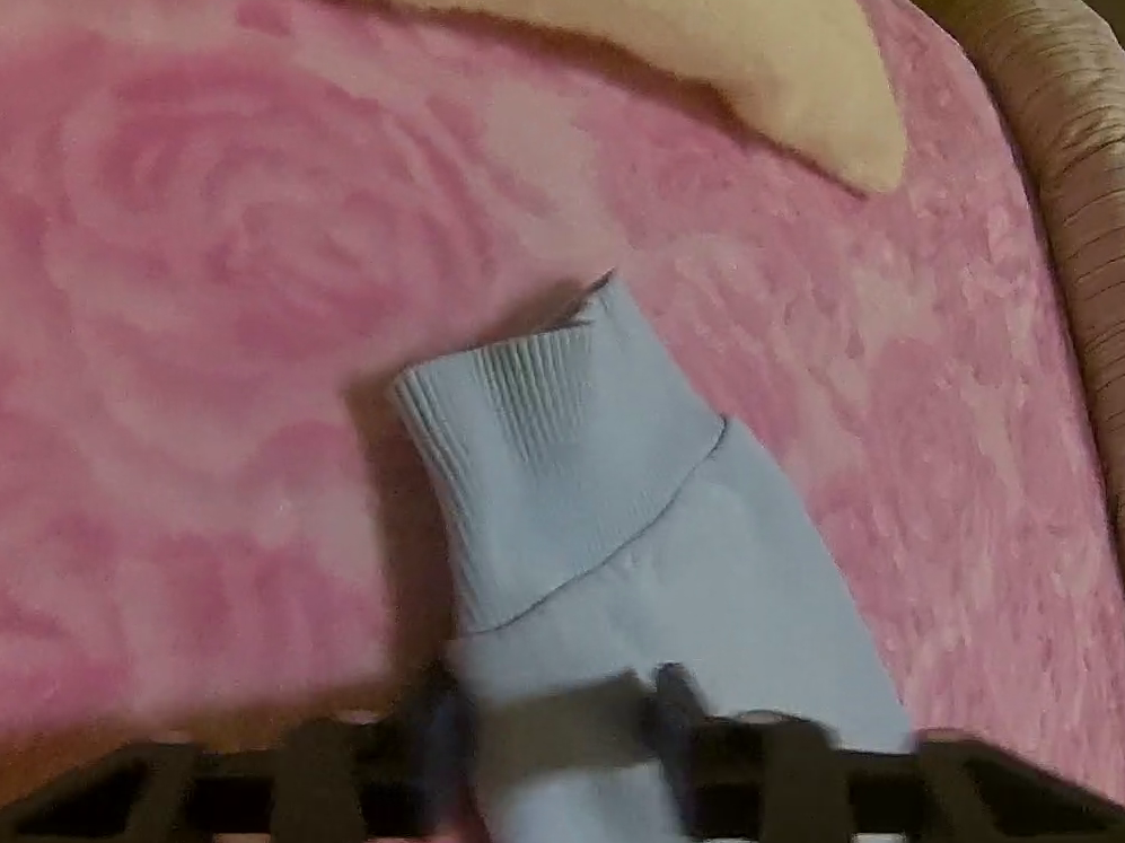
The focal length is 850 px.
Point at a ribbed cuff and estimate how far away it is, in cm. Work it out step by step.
Position in the image: (556, 442)
Edges: (508, 342), (606, 558)
Size in pixels = √((606 − 508)² + (558 − 342)²) = 237 px
Physical size ≈ 5.0 cm
Depth = focal length × physical size / size in pixels = 850 × 5.0 / 237 = 17.9 cm
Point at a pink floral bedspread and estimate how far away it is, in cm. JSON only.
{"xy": [73, 238], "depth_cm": 13.3}
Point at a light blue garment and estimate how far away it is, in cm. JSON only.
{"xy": [625, 534], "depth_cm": 18.5}
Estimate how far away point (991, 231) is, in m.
0.52
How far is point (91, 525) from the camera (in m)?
0.13
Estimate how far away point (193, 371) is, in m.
0.15
